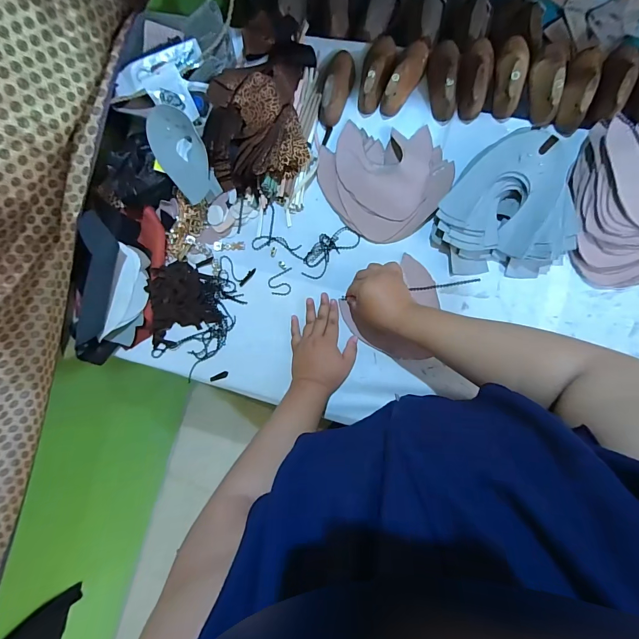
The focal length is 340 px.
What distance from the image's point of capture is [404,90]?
0.59 meters

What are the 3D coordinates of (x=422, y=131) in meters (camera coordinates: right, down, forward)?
(0.183, -0.338, 0.605)

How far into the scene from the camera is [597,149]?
516mm

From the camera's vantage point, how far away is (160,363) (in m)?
0.65

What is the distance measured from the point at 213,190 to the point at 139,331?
0.30 m

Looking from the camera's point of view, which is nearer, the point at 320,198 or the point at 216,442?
the point at 320,198

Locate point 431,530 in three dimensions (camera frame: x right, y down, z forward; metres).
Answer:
(0.072, 0.136, 0.224)

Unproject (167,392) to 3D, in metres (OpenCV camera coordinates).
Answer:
(-0.628, 0.299, 1.379)

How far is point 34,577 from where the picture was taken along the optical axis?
3.236 ft

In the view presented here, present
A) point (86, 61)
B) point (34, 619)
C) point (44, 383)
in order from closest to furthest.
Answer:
point (86, 61), point (44, 383), point (34, 619)

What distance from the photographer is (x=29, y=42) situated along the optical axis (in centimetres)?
48.0

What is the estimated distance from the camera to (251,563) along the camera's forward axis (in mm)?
240

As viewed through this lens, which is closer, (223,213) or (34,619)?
(223,213)

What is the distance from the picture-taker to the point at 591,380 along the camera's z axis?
32.9cm

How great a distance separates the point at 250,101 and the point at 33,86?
32.7cm

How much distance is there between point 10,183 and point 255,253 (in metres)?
0.39

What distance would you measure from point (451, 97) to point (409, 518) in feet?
2.01

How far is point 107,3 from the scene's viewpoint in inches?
22.09

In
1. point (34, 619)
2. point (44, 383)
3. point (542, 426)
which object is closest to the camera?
point (542, 426)

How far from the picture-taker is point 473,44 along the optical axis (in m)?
0.58

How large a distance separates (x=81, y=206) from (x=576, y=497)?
0.79 meters

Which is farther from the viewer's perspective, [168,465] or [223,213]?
[168,465]

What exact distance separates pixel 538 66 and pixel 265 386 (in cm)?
70.7
